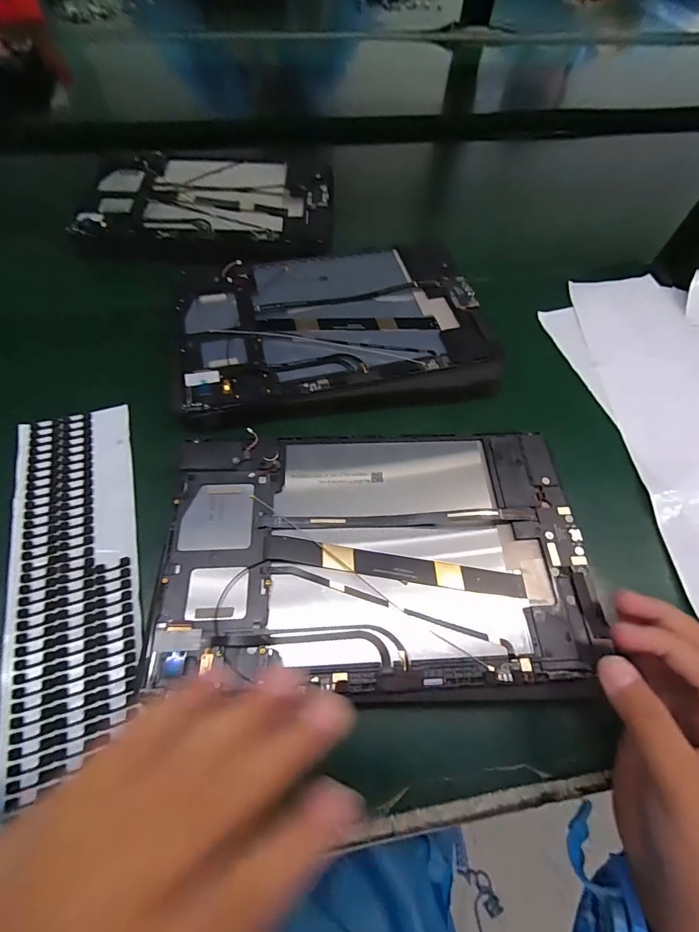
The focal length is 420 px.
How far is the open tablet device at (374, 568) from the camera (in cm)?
24.2
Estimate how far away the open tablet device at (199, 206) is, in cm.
42.1
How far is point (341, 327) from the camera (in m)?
0.32
